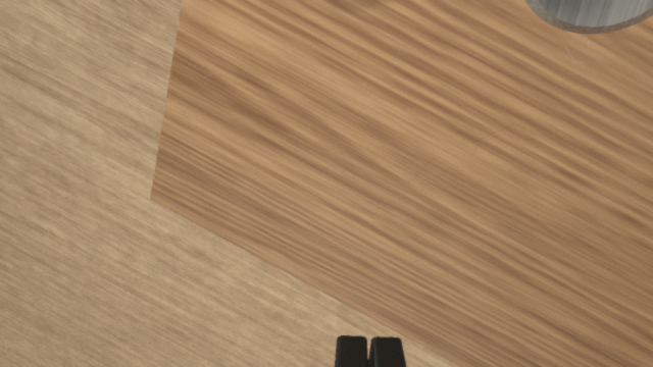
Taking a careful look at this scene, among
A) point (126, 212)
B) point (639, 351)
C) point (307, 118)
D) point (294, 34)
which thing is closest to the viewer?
point (294, 34)

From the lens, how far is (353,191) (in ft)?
1.387

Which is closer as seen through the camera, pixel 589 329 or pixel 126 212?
pixel 589 329

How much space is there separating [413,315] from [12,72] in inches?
62.75

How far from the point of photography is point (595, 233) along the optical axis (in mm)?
368

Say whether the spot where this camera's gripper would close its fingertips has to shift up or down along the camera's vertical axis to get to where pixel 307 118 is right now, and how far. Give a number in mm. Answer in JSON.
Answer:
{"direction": "up", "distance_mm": 91}

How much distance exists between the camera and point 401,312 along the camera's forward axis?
1.658 feet

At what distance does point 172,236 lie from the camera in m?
1.822

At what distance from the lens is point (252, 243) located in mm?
516

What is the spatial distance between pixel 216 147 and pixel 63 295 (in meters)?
2.457

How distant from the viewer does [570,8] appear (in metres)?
0.159

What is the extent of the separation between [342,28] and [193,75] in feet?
0.462

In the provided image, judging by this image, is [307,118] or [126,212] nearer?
[307,118]

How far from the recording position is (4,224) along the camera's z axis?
7.267 feet

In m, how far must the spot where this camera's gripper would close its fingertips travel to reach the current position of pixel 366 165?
0.303

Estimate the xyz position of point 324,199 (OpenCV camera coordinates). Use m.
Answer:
(-0.001, 0.014, 0.441)

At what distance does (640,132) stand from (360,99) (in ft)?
0.609

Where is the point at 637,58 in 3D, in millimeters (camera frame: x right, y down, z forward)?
(182, -73, 285)

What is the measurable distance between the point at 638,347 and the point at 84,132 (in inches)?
64.54

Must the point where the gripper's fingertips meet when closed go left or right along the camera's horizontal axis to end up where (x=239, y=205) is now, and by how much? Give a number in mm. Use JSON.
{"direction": "left", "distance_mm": 96}

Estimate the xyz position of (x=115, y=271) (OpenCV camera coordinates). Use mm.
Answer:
(-931, 390, 2141)

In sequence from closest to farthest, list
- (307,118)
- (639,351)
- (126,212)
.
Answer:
1. (307,118)
2. (639,351)
3. (126,212)

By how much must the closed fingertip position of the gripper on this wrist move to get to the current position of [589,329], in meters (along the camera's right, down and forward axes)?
(0.226, 0.092, 0.329)

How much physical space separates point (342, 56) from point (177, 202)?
0.265 m

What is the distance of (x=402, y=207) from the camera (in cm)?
41.6

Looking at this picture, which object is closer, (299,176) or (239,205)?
(299,176)

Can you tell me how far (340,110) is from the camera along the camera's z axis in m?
0.376
